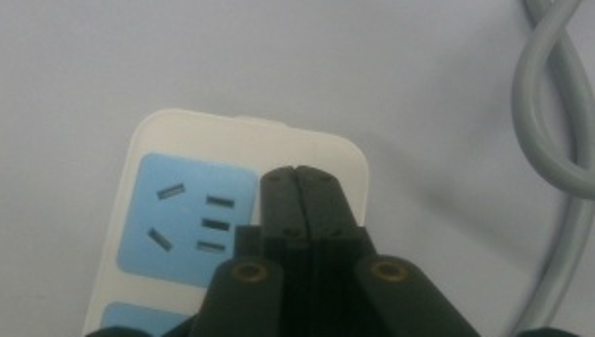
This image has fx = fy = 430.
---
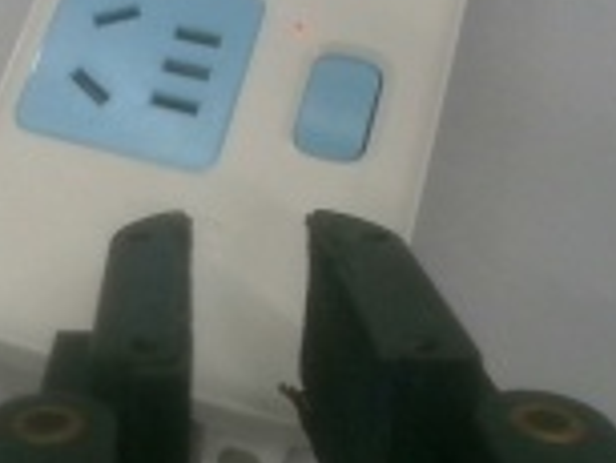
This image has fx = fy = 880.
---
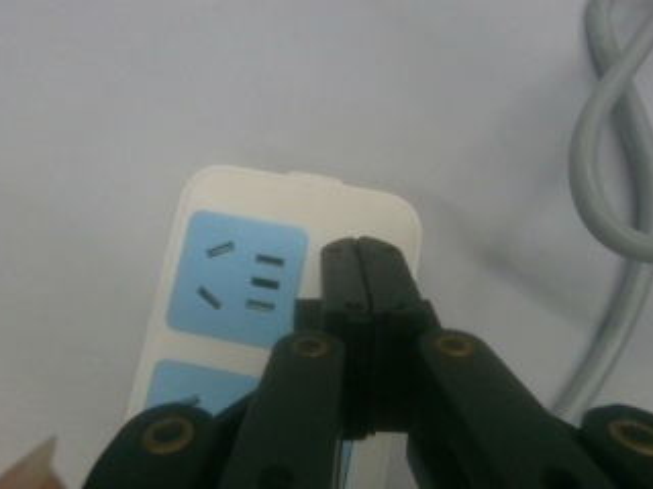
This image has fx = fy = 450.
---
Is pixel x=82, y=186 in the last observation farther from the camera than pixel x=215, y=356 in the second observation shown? yes
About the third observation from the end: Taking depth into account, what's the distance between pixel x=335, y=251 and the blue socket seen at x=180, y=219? 5.6 centimeters
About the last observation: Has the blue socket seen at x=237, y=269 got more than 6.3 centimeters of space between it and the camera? yes
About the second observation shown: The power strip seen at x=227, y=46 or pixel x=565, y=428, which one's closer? pixel x=565, y=428
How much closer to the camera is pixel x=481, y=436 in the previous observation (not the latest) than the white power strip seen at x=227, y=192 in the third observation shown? 5.7 centimeters
